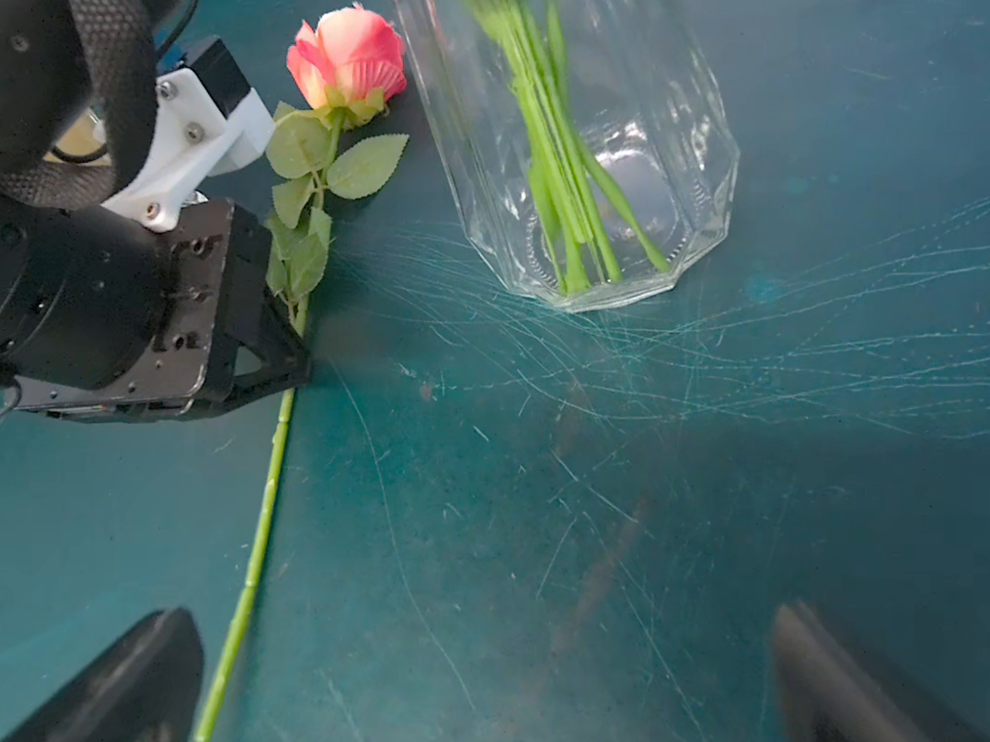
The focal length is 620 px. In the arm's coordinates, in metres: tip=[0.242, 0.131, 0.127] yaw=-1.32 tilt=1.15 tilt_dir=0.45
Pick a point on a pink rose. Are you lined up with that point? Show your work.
Pink rose: pixel (347, 61)
Going straight down, the gripper lands at: (637, 728)
Gap right in the image ≈ -0.112 m
Gap up in the image ≈ 0.306 m
Image right, in the arm's axes = (cos(yaw), sin(yaw)) = (cos(-1.32), sin(-1.32)) = (0.248, -0.969)
Image up, in the arm's axes = (-sin(yaw), cos(yaw)) = (0.969, 0.248)
Move = gap right · image right + gap up · image up = -0.112 · (0.248, -0.969) + 0.306 · (0.969, 0.248) = (0.269, 0.184) m
Goal = tip + move = (0.242, 0.131) + (0.269, 0.184) = (0.511, 0.315) m
Length of the move = √(0.269² + 0.184²) = 0.326 m
Lined up (within 0.02 m)? 0.326 ≥ 0.02, so no
